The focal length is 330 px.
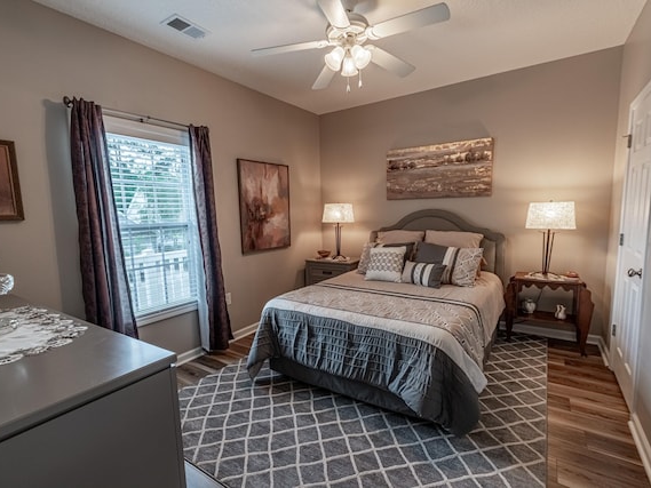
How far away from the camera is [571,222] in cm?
281

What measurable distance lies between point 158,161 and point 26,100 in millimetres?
886

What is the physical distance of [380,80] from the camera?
3.41 m

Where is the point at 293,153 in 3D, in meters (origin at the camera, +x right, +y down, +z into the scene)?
(-0.40, -1.14, 4.19)

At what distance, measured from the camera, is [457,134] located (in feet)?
11.9

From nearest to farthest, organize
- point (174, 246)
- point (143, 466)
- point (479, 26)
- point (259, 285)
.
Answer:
point (143, 466), point (479, 26), point (174, 246), point (259, 285)

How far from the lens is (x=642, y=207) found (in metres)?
2.07

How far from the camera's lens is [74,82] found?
7.50 feet

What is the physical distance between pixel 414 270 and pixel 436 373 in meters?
1.31

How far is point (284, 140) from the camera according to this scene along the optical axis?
404 cm

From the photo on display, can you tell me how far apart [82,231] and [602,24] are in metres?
4.04

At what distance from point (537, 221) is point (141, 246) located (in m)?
3.43

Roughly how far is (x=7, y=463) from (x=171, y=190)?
254 cm

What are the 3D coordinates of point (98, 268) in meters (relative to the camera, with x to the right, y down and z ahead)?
(-1.56, 0.17, 2.31)

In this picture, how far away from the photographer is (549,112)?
3.15m

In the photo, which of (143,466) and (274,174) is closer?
(143,466)

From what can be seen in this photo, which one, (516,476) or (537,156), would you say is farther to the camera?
(537,156)

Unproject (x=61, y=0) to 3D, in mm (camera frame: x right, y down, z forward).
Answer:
(-1641, -1516, 2090)

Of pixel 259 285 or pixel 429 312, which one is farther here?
pixel 259 285

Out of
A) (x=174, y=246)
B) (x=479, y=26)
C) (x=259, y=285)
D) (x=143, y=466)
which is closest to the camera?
(x=143, y=466)

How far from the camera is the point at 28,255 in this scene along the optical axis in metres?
2.09

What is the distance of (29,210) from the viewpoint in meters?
2.09

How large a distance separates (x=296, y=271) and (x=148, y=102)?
2.48 metres
